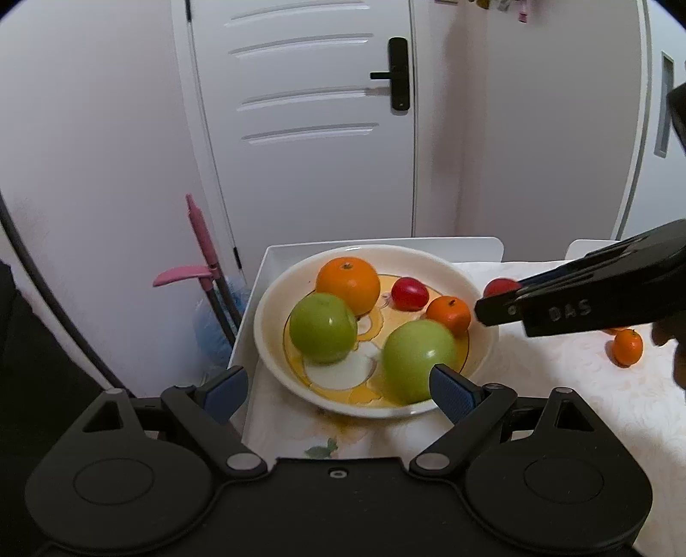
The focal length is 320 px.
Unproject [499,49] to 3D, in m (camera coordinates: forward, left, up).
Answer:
(0.610, -0.452, 0.695)

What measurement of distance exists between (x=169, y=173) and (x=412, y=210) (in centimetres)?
92.5

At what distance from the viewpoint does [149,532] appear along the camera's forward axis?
35 mm

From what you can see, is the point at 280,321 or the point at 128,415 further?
the point at 280,321

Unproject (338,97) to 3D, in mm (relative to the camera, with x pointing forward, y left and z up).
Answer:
(959, 2, 696)

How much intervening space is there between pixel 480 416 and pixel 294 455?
15.7 centimetres

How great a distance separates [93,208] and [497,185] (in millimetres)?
1091

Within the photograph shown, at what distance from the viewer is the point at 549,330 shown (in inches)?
4.62

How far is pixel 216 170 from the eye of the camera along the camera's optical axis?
1116mm

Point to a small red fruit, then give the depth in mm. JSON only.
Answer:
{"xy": [410, 294], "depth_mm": 287}

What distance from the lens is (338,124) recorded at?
3.365ft

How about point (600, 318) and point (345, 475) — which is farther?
point (600, 318)

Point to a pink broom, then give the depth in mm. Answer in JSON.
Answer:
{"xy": [202, 233], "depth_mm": 430}

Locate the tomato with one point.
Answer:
(500,286)

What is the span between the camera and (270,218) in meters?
1.261

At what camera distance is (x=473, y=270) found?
13.67 inches

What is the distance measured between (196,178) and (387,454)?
1.189m

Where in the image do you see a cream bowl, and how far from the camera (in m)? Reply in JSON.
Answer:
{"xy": [275, 296], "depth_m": 0.285}

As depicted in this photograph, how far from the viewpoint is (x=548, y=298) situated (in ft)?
0.373

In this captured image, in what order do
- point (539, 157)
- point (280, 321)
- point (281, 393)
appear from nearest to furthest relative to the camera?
point (281, 393) → point (280, 321) → point (539, 157)

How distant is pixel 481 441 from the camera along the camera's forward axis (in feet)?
0.219

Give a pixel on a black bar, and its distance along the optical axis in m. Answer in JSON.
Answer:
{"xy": [579, 300], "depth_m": 0.099}
